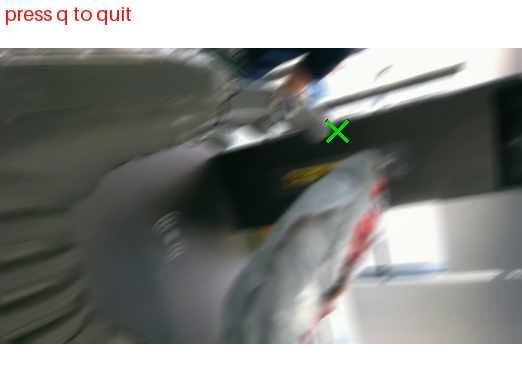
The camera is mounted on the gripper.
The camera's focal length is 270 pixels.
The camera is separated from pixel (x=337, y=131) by 382 mm.
